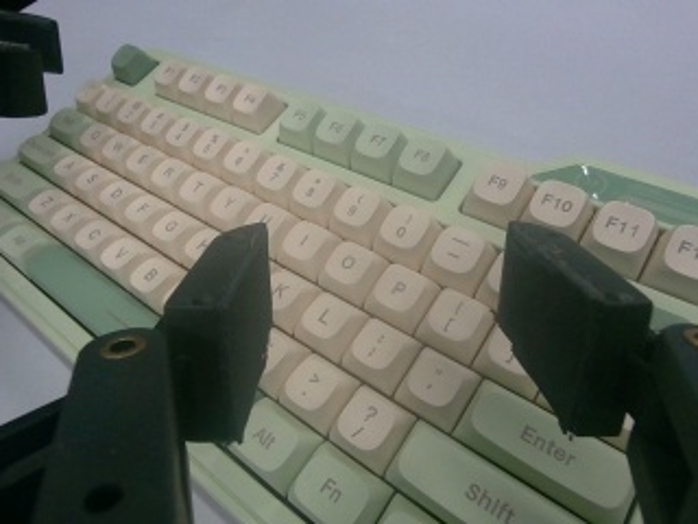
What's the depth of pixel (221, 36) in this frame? about 0.320 m
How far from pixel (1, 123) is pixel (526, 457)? about 0.356 m
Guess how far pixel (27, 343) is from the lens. about 0.200 m
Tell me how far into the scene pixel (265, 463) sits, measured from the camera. about 0.124 m
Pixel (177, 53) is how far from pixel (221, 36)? about 0.031 m
